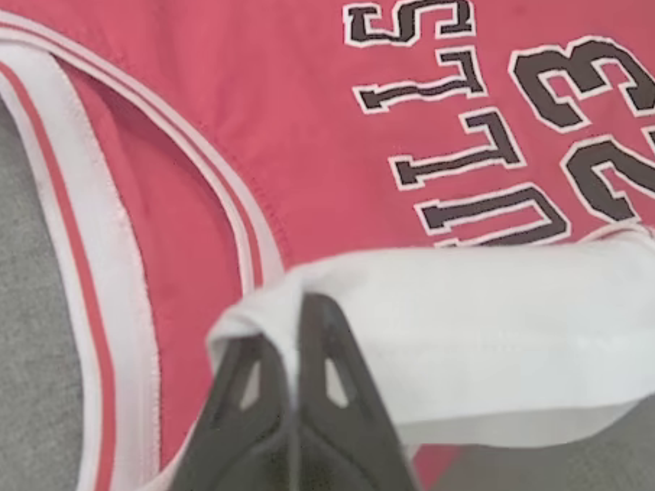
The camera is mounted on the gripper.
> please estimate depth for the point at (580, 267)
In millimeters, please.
147 millimetres
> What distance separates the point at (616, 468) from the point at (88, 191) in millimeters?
193 millimetres
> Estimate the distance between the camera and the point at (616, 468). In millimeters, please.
241 millimetres
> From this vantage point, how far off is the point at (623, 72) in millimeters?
322 millimetres
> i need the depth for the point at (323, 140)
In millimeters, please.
240 millimetres
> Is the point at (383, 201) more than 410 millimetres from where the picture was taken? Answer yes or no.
no
